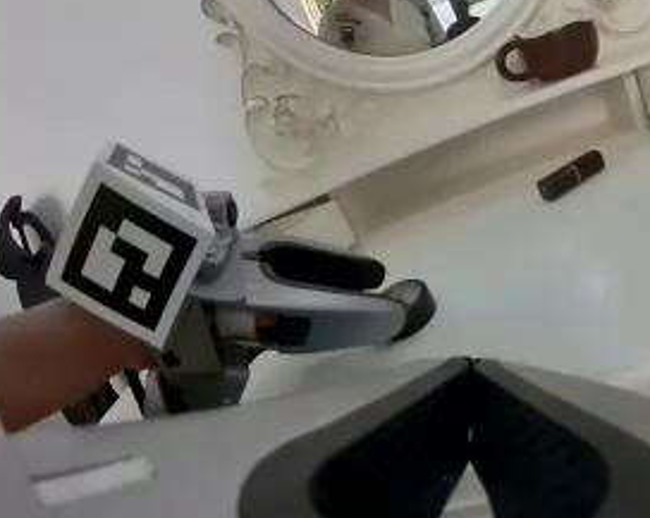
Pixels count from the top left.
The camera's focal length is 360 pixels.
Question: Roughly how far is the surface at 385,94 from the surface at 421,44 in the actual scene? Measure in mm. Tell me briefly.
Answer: About 94 mm apart.

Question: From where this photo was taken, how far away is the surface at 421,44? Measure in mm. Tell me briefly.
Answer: Its depth is about 451 mm.

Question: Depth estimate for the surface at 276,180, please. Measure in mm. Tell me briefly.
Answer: Depth: 616 mm.

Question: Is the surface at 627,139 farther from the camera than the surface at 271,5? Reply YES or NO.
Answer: NO

